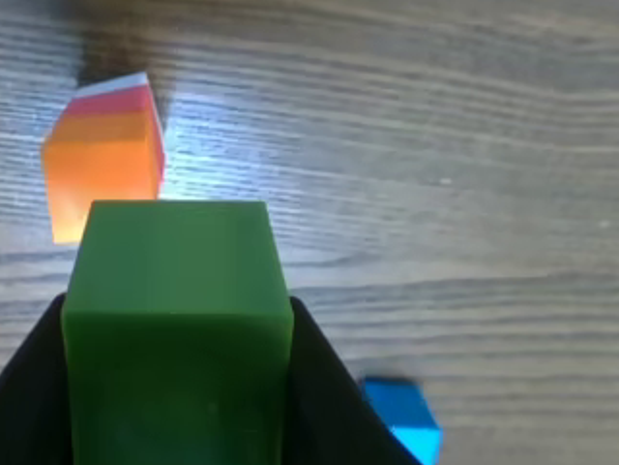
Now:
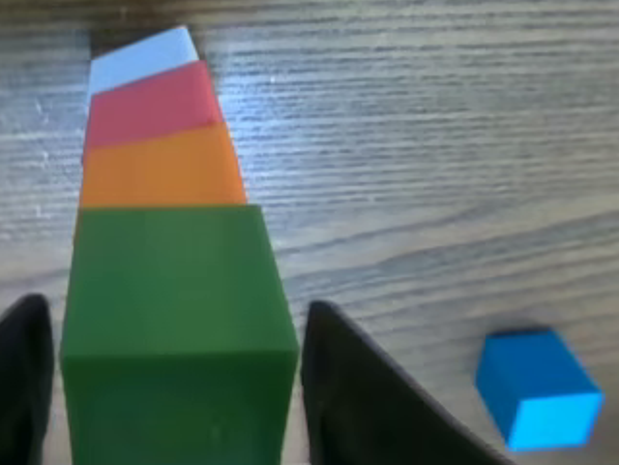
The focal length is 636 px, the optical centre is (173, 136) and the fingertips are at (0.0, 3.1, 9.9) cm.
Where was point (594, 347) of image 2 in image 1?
[451, 408]
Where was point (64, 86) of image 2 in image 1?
[55, 103]
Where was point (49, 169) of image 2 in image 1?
[30, 166]
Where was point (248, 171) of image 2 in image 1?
[180, 194]
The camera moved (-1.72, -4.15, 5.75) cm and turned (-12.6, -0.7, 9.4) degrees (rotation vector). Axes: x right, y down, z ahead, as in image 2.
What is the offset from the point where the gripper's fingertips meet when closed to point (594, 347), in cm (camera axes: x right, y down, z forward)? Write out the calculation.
Match in image 1: (451, 408)
Lens distortion: small
Without the rotation = (451, 408) rotated by (12.6, 0.7, -9.4) degrees = (471, 210)
Shift in y = 210 - 347 = -137 px
Pixels from centre = 210 - 136 = 74 px
Depth = (focal length * move down - pixels from centre * move ahead) / shift = (636 * (-4.15) - 74 * 5.75) / (-137) = (-2639.4 - 425.5) / (-137) = -3064.9 / (-137) = 22.4 cm
Right of the camera ≈ 15.0 cm
Down from the camera ≈ 7.5 cm
From the fingertips = (right, down, depth) - fingertips = (15.0, 7.5, 22.4) - (0.0, 3.1, 9.9) = (15.0, 4.4, 12.5) cm
Would the fingertips close on that exact spot? no
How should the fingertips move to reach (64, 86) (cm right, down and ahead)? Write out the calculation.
Match in image 1: (55, 103)
Lens distortion: small
Without the rotation = (55, 103) rotated by (12.6, 0.7, -9.4) degrees = (44, -20)
Shift in y = -20 - 86 = -106 px
Pixels from centre = -20 - 136 = -156 px
Depth = (focal length * move down - pixels from centre * move ahead) / shift = (636 * (-4.15) - (-156) * 5.75) / (-106) = (-2639.4 - (-897)) / (-106) = -1742.4 / (-106) = 16.4 cm
Right of the camera = (x - centre x) * depth / focal length = (64 - 173) * 16.4 / 636 = -2.8 cm
Down from the camera = (y - centre y) * depth / focal length = (86 - 136) * 16.4 / 636 = -1.3 cm
From the fingertips = (right, down, depth) - fingertips = (-2.8, -1.3, 16.4) - (0.0, 3.1, 9.9) = (-2.8, -4.4, 6.5) cm
Would the fingertips close on that exact spot? no
